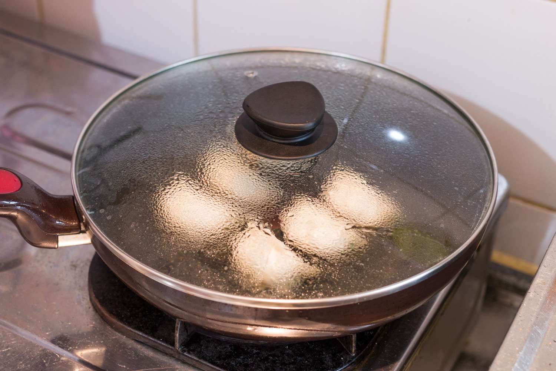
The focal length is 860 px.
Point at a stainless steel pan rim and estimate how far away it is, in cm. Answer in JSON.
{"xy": [281, 301], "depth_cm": 52.7}
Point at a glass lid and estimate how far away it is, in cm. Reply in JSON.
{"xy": [284, 173], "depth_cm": 59.6}
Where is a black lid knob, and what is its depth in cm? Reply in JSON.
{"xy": [286, 121], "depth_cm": 58.8}
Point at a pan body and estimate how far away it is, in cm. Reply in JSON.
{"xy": [278, 309], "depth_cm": 53.0}
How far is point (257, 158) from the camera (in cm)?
60.7
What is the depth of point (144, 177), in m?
0.604
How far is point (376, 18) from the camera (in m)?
0.794
